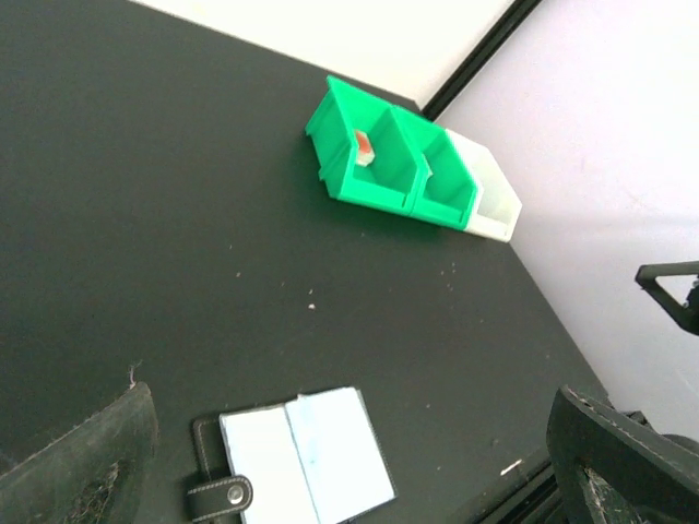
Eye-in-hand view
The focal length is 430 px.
- Need to know the nearer one: the spot at pixel column 514, row 246 or the spot at pixel column 612, row 114.
= spot at pixel column 612, row 114
- depth check: the spot at pixel column 426, row 147 beyond the spot at pixel column 351, row 286? Yes or no?
= yes
- Tell me which of the spot at pixel column 316, row 406 and the spot at pixel column 363, row 147 sits nearer to the lens.
= spot at pixel column 316, row 406
- For this image, determine the depth of the spot at pixel column 476, row 165. Use inches. Just the number.
= 31.2
